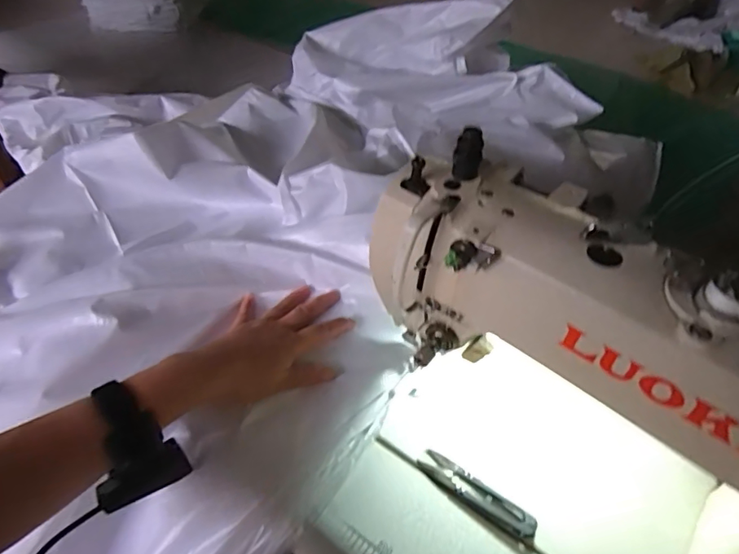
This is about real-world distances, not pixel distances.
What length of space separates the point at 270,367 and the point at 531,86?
1.22 m

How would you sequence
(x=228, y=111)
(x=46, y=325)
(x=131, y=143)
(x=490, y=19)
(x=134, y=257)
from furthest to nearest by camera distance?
(x=490, y=19)
(x=228, y=111)
(x=131, y=143)
(x=134, y=257)
(x=46, y=325)

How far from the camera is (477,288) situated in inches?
13.84

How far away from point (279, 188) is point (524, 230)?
365 millimetres

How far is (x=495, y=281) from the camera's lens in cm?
33.9

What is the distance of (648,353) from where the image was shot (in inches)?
11.43

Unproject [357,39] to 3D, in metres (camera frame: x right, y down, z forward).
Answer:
(-0.035, -0.674, 1.497)

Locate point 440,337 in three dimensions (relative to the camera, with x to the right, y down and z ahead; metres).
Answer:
(0.053, 0.045, 0.391)

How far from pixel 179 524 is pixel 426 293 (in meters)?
0.29

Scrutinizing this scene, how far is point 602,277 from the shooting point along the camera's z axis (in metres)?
0.31

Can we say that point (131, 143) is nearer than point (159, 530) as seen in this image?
No

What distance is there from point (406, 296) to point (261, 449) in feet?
0.62

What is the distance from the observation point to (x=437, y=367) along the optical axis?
1.719 ft

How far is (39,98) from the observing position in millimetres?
1316

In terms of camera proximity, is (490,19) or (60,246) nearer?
(60,246)

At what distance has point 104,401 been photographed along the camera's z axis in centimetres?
39.3

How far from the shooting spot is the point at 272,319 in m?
0.52

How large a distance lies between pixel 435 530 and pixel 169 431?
245 mm

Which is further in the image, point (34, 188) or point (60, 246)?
point (34, 188)

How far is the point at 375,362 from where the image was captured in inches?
20.31

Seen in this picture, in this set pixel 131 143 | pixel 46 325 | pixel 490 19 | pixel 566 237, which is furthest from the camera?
pixel 490 19

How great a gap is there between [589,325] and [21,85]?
1.60 meters

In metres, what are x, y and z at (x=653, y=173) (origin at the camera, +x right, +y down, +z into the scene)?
(0.887, -0.325, 1.660)
